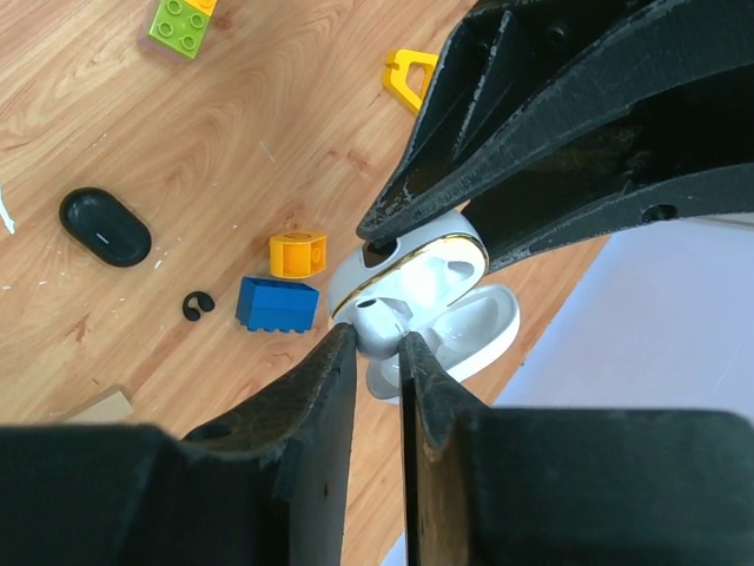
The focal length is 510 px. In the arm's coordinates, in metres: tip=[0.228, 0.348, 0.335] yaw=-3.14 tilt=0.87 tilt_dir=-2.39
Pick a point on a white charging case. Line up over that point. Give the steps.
White charging case: at (403, 291)
Spot straight below the gripper: (372, 338)
Gap right in the image: about 0.008 m
Gap up in the image: about 0.015 m
Image right, in the arm's axes = (cos(yaw), sin(yaw)) = (cos(-3.14), sin(-3.14)) = (-1.000, -0.002)
Image up, in the arm's axes = (-sin(yaw), cos(yaw)) = (0.002, -1.000)
Move = gap right * image right + gap up * image up = 0.008 * (-1.000, -0.002) + 0.015 * (0.002, -1.000) = (-0.008, -0.015) m
Target = tip + move = (0.228, 0.348) + (-0.008, -0.015) = (0.220, 0.333) m
Distance to move = sqrt((-0.008)^2 + (-0.015)^2) = 0.017 m
Already lined up (within 0.02 m)? 0.017 < 0.02, so yes
